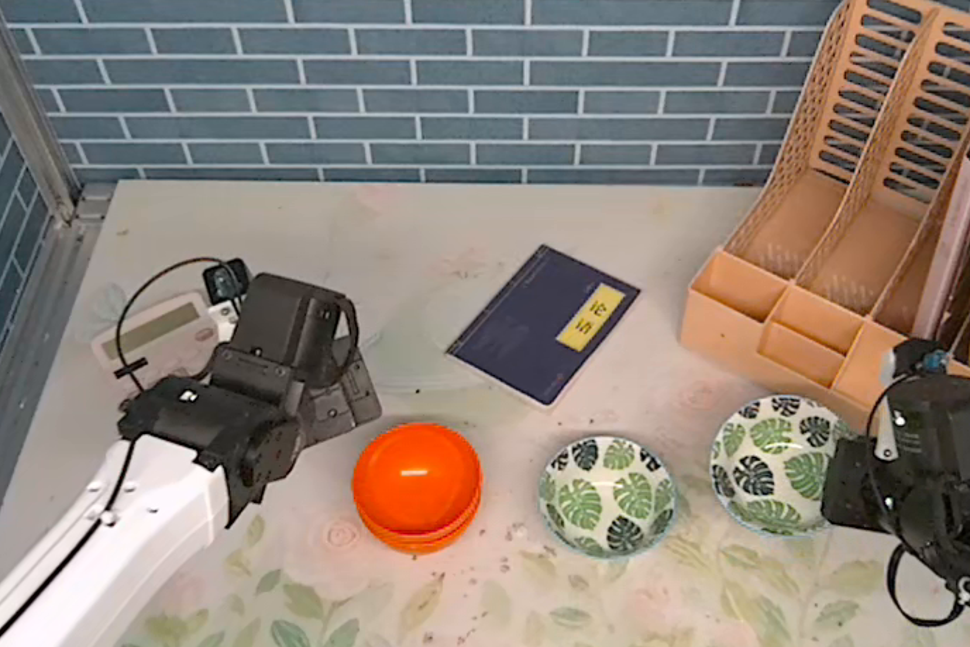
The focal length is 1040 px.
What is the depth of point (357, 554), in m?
0.94
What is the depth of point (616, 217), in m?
1.22
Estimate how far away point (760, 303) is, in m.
1.04
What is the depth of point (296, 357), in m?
0.65
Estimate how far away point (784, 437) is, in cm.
90.7
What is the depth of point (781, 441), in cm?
90.7
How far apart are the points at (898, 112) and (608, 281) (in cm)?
36.4
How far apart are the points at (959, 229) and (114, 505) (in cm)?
69.4
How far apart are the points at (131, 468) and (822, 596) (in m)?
0.64
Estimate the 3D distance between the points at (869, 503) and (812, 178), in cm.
58.1
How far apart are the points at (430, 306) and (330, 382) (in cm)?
35.7
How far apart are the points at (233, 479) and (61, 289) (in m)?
0.71
